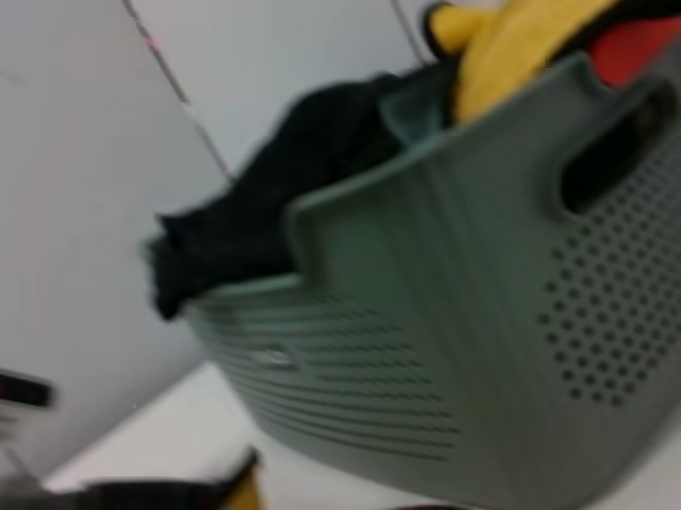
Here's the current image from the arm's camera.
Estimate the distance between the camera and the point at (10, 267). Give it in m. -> Approx. 0.736 m.
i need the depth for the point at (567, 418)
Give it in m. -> Approx. 0.329 m.
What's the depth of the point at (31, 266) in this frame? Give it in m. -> Approx. 0.745 m.
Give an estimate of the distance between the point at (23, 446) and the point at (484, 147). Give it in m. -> Approx. 0.683 m.
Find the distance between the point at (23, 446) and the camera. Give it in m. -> Approx. 0.746 m.
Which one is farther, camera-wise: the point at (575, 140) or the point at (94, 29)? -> The point at (94, 29).
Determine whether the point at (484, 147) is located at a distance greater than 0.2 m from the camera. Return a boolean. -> True
